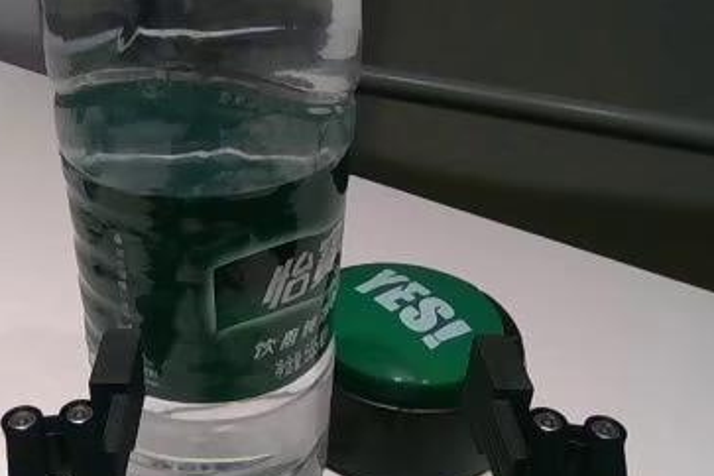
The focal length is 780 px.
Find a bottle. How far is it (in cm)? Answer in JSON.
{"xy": [203, 18], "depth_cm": 13.1}
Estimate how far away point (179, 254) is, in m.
0.155
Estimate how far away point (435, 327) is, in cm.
24.6
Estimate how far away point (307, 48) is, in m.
0.141
